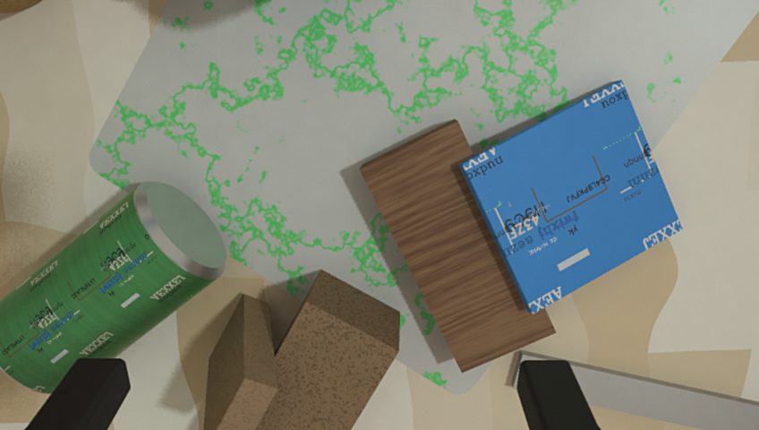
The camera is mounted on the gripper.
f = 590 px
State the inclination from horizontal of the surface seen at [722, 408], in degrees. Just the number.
0
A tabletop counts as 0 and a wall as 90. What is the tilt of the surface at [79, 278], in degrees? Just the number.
21
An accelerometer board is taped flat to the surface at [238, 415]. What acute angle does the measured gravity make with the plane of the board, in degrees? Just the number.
72
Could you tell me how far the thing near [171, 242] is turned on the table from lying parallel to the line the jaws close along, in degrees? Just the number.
38
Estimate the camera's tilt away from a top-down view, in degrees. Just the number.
13
